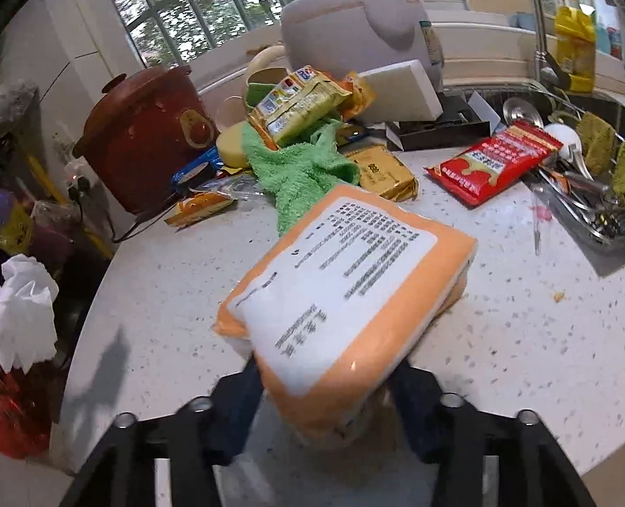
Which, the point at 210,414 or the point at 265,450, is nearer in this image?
the point at 210,414

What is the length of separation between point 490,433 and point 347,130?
1.025ft

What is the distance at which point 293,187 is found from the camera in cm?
20.7

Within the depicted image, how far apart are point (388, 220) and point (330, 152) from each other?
0.133 m

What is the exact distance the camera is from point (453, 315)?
0.405 feet

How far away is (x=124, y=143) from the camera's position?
0.287m

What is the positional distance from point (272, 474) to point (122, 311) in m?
0.238

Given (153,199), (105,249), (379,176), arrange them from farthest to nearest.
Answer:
(105,249) → (153,199) → (379,176)

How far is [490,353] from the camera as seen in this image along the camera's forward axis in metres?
0.103

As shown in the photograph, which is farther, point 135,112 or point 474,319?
point 135,112

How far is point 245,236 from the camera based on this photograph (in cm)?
23.7

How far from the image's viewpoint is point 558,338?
90 millimetres

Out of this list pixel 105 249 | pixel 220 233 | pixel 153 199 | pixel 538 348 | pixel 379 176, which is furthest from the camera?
pixel 105 249

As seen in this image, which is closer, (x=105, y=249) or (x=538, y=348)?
(x=538, y=348)

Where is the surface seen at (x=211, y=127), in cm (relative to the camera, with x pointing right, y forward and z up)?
(-15.3, 36.4, 19.3)

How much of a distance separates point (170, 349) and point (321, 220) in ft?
0.484

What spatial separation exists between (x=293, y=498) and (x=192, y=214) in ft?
0.919

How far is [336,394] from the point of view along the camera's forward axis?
0.077m

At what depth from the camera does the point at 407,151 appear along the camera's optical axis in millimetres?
248

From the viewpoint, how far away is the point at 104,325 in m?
0.239

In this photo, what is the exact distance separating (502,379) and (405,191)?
5.60 inches

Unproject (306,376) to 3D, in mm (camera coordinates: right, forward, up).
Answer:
(-2, 81, -39)

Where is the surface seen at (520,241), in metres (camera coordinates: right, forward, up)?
(0.129, 0.136, 0.011)
